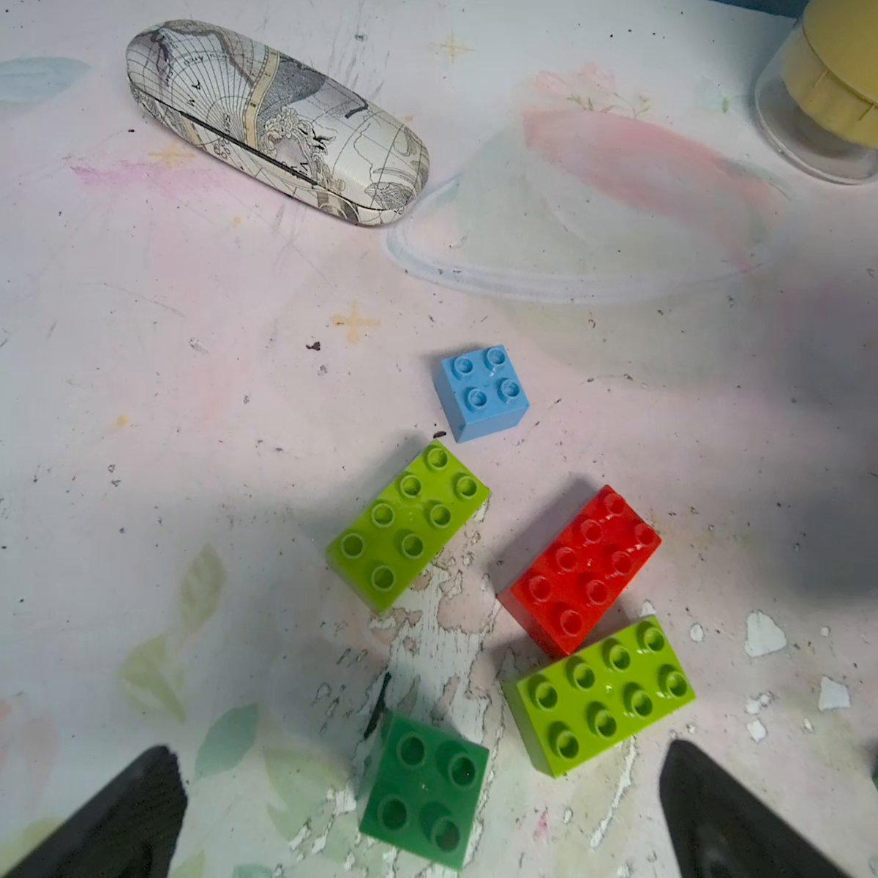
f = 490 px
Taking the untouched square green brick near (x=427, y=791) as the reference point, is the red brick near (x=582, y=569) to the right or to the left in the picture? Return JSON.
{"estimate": "right"}
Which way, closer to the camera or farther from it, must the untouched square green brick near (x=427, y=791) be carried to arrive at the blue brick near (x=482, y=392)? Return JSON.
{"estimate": "farther"}
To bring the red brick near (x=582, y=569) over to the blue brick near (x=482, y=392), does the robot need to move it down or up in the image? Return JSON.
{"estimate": "up"}
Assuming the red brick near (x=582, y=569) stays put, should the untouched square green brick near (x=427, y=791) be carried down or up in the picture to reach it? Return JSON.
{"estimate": "up"}
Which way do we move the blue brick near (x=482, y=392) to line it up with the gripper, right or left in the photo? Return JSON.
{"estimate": "left"}
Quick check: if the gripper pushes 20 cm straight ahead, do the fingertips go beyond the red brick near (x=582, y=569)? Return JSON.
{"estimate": true}
